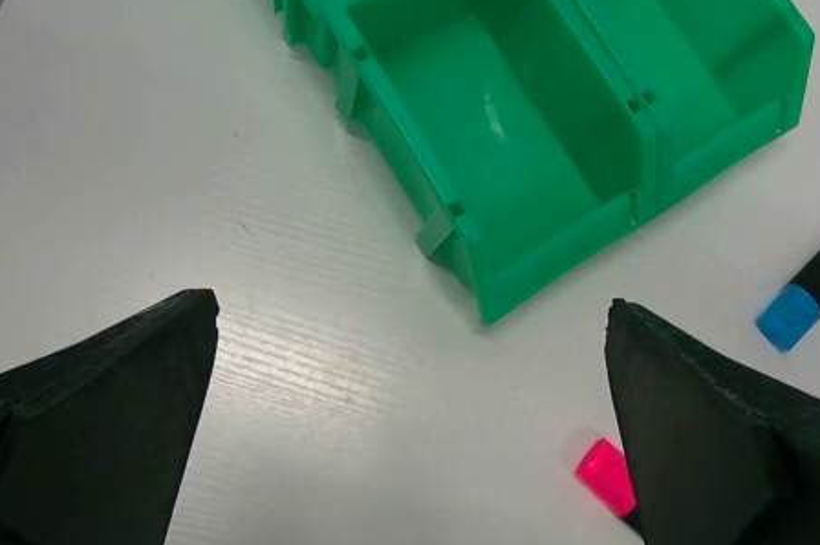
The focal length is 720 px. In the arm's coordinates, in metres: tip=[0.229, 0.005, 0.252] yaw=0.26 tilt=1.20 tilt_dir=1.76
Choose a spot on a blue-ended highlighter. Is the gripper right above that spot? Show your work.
Blue-ended highlighter: pixel (811, 293)
Going straight down, the gripper lands at: (340, 404)
Gap right in the image ≈ 0.274 m
Gap up in the image ≈ 0.070 m
Image right, in the arm's axes = (cos(yaw), sin(yaw)) = (cos(0.26), sin(0.26)) = (0.966, 0.257)
Image up, in the arm's axes = (-sin(yaw), cos(yaw)) = (-0.257, 0.966)
Move = gap right × image right + gap up × image up = 0.274 × (0.966, 0.257) + 0.070 × (-0.257, 0.966) = (0.247, 0.138) m
New position = tip + move = (0.229, 0.005) + (0.247, 0.138) = (0.476, 0.143) m
Length of the move = √(0.247² + 0.138²) = 0.283 m
Lined up (within 0.02 m)? 0.283 ≥ 0.02, so no
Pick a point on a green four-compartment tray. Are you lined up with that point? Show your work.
Green four-compartment tray: pixel (542, 15)
Going straight down, the gripper lands at: (340, 404)
Gap right in the image ≈ 0.093 m
Gap up in the image ≈ 0.201 m
Image right, in the arm's axes = (cos(yaw), sin(yaw)) = (cos(0.26), sin(0.26)) = (0.966, 0.257)
Image up, in the arm's axes = (-sin(yaw), cos(yaw)) = (-0.257, 0.966)
Move = gap right × image right + gap up × image up = 0.093 × (0.966, 0.257) + 0.201 × (-0.257, 0.966) = (0.038, 0.218) m
New position = tip + move = (0.229, 0.005) + (0.038, 0.218) = (0.267, 0.223) m
Length of the move = √(0.038² + 0.218²) = 0.221 m
Lined up (within 0.02 m)? 0.221 ≥ 0.02, so no
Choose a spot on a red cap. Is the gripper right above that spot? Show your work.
Red cap: pixel (604, 472)
Going straight down, the gripper lands at: (340, 404)
Gap right in the image ≈ 0.139 m
Gap up in the image ≈ -0.033 m
Image right, in the arm's axes = (cos(yaw), sin(yaw)) = (cos(0.26), sin(0.26)) = (0.966, 0.257)
Image up, in the arm's axes = (-sin(yaw), cos(yaw)) = (-0.257, 0.966)
Move = gap right × image right + gap up × image up = 0.139 × (0.966, 0.257) + (-0.033) × (-0.257, 0.966) = (0.143, 0.004) m
New position = tip + move = (0.229, 0.005) + (0.143, 0.004) = (0.372, 0.009) m
Length of the move = √(0.143² + 0.004²) = 0.143 m
Lined up (within 0.02 m)? 0.143 ≥ 0.02, so no
